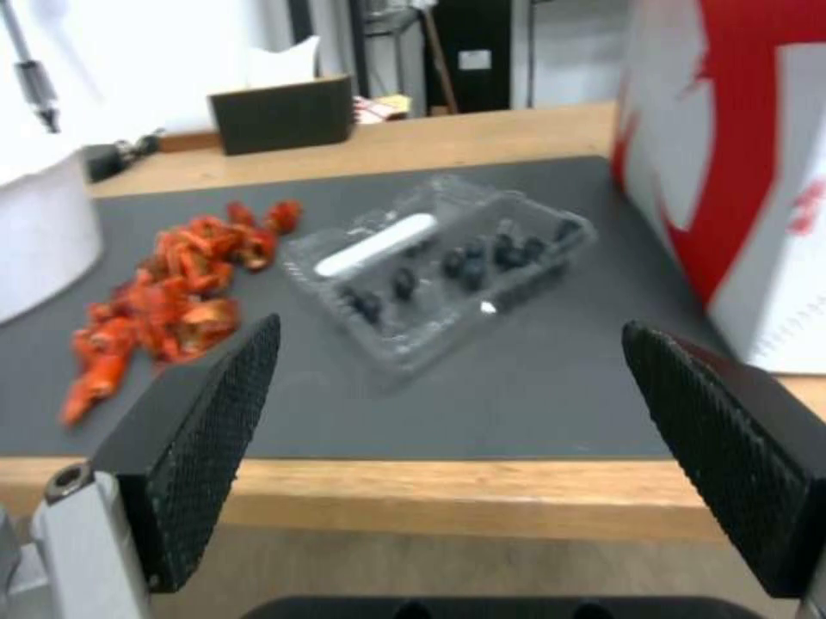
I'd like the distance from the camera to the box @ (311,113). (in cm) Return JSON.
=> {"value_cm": 69.5}
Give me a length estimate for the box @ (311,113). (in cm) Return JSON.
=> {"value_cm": 23.0}
